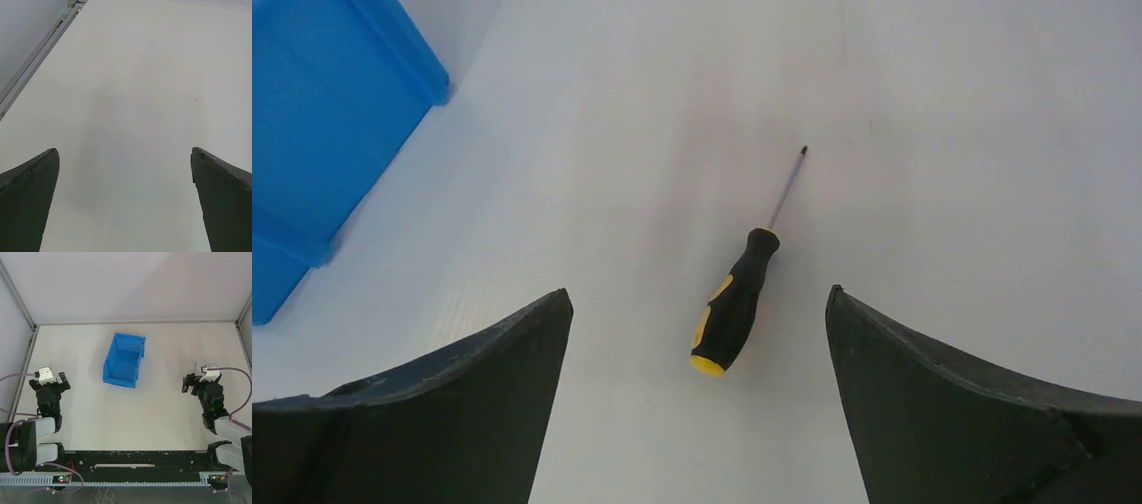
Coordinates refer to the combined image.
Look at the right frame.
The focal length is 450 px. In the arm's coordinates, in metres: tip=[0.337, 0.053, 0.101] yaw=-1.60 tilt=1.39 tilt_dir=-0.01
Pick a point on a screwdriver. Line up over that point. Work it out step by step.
Screwdriver: at (736, 298)
Going straight down, the gripper lands at: (709, 355)
Error right in the image ≈ 0.013 m
Error up in the image ≈ 0.027 m
Image right, in the arm's axes = (cos(yaw), sin(yaw)) = (cos(-1.60), sin(-1.60)) = (-0.029, -1.000)
Image up, in the arm's axes = (-sin(yaw), cos(yaw)) = (1.000, -0.029)
Move = error right · image right + error up · image up = 0.013 · (-0.029, -1.000) + 0.027 · (1.000, -0.029) = (0.027, -0.014) m
Goal = tip + move = (0.337, 0.053) + (0.027, -0.014) = (0.364, 0.039) m
Distance to move = √(0.027² + (-0.014)²) = 0.030 m
Lined up before moving (within 0.02 m)? 0.030 ≥ 0.02, so no
